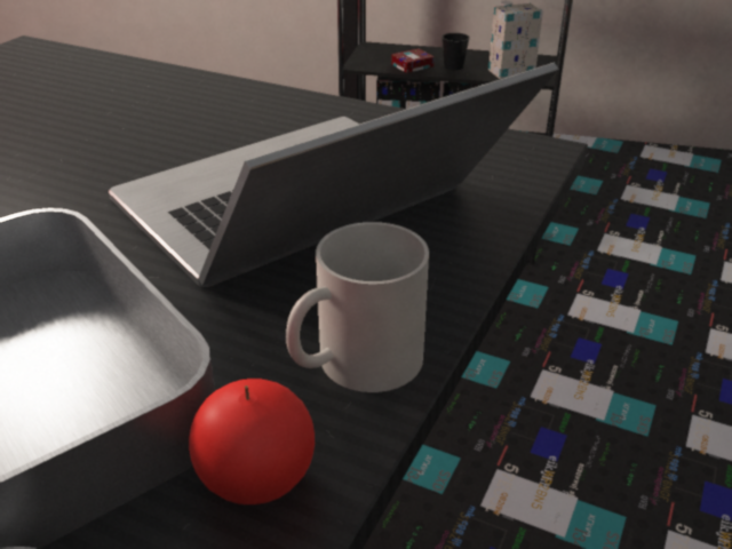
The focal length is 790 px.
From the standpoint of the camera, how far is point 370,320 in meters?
0.57

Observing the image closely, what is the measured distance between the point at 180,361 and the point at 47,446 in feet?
0.37

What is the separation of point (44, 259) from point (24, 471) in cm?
31.9

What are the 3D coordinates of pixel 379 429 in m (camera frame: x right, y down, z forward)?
(0.010, 0.115, 0.583)

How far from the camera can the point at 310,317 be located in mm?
694

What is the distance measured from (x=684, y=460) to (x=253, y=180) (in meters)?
1.37

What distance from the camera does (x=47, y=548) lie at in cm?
49.9

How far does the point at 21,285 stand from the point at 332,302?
32.8 cm

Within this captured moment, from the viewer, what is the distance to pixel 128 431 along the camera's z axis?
0.50m

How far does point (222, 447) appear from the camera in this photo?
485 mm

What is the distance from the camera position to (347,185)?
0.69 m

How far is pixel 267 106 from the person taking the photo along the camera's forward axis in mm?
1076

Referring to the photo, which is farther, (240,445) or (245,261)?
(245,261)

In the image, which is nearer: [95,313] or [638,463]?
[95,313]

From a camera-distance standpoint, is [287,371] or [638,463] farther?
[638,463]

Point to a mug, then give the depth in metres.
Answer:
(367, 313), 0.572 metres

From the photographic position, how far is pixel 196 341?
22.32 inches

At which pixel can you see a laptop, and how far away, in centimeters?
[319,180], 64.4 centimeters

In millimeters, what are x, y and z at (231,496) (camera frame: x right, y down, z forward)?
(-85, 140, 498)
